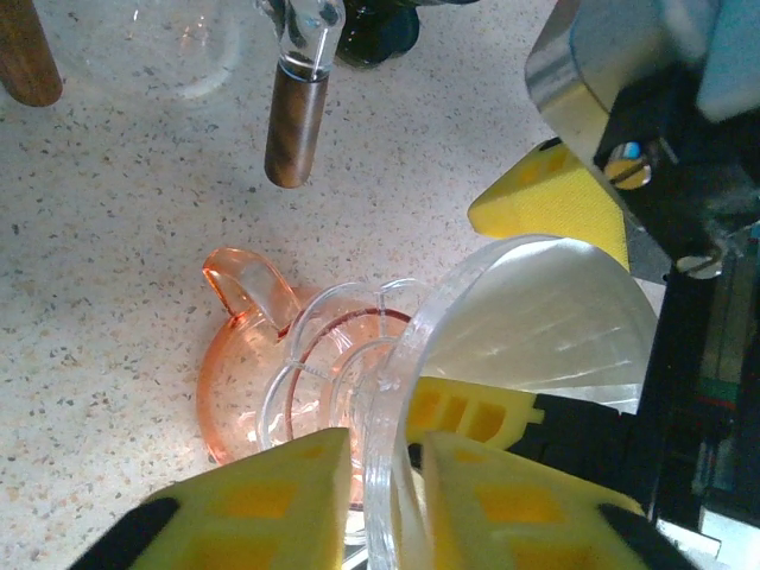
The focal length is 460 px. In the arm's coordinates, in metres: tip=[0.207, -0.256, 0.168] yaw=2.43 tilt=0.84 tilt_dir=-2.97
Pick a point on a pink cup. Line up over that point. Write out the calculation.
Pink cup: at (226, 392)
Spot straight below the gripper: (386, 454)
Offset right in the image ≈ 0.013 m (as if seen from straight overhead; perspective puts the point's pixel left of the landing spot)
Offset up in the image ≈ -0.001 m
Image right, in the arm's axes = (cos(yaw), sin(yaw)) = (cos(2.43), sin(2.43)) = (-0.757, 0.653)
Image up, in the arm's axes = (-sin(yaw), cos(yaw)) = (-0.653, -0.757)
Move = offset right * image right + offset up * image up = 0.013 * (-0.757, 0.653) + (-0.001) * (-0.653, -0.757) = (-0.009, 0.009) m
Goal = tip + move = (0.207, -0.256) + (-0.009, 0.009) = (0.198, -0.247) m
Length of the move = sqrt((-0.009)^2 + 0.009^2) = 0.013 m
Lined up before moving (within 0.02 m)? 0.013 < 0.02, so yes
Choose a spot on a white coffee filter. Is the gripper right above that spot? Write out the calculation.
White coffee filter: at (559, 321)
Spot straight below the gripper: (386, 454)
Offset right in the image ≈ 0.066 m
Offset up in the image ≈ 0.029 m
Image right, in the arm's axes = (cos(yaw), sin(yaw)) = (cos(2.43), sin(2.43)) = (-0.757, 0.653)
Image up, in the arm's axes = (-sin(yaw), cos(yaw)) = (-0.653, -0.757)
Move = offset right * image right + offset up * image up = 0.066 * (-0.757, 0.653) + 0.029 * (-0.653, -0.757) = (-0.069, 0.021) m
Goal = tip + move = (0.207, -0.256) + (-0.069, 0.021) = (0.138, -0.235) m
Length of the move = sqrt((-0.069)^2 + 0.021^2) = 0.072 m
Lined up (within 0.02 m)? 0.072 >= 0.02, so no
